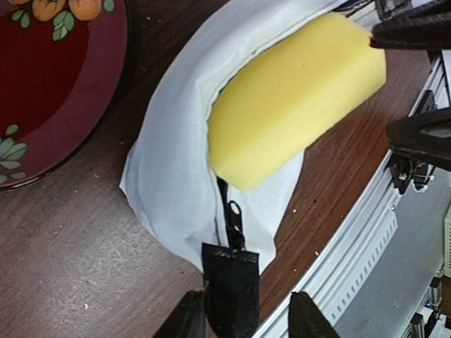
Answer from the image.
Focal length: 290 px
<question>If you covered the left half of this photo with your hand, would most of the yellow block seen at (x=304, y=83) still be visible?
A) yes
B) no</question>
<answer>A</answer>
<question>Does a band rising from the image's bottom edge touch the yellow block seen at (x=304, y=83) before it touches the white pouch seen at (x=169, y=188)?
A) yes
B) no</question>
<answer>B</answer>
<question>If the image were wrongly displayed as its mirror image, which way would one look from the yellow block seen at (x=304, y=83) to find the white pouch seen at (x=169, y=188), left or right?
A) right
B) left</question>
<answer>A</answer>
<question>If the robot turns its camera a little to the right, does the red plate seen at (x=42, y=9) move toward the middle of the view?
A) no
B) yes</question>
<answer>A</answer>
